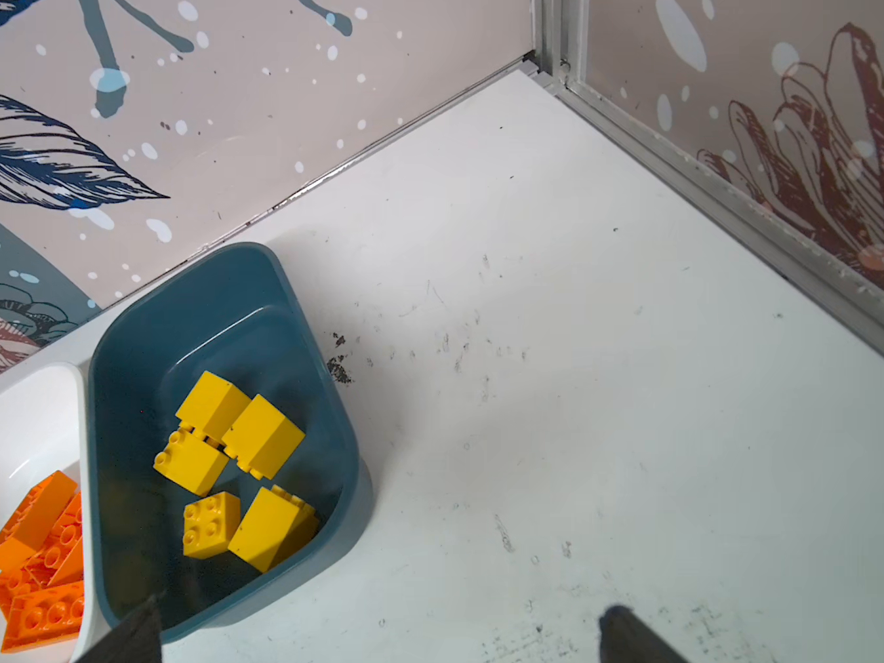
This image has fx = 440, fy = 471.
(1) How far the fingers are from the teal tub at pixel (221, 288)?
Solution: It's 32.4 cm.
